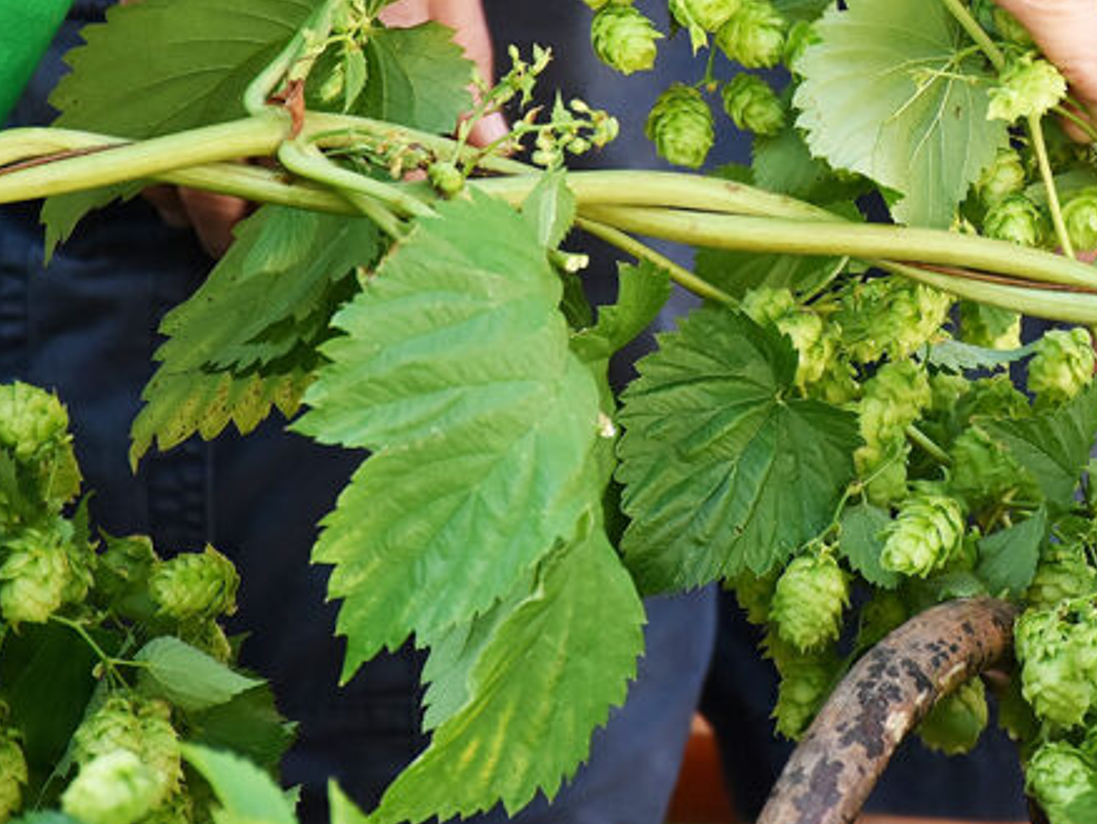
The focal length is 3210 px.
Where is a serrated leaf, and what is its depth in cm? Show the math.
Position in the image: (452, 429)
Endpoints: (417, 634), (492, 204)
Size in the image = sqrt((492 - 417)**2 + (634 - 204)**2) = 436 px
True size ~ 13.0 cm
Distance from the camera = focal length * true size / size in the image = 3210 * 13.0 / 436 = 95.7 cm
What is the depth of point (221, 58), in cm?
117.7
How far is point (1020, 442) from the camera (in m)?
1.108
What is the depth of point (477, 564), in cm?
94.4
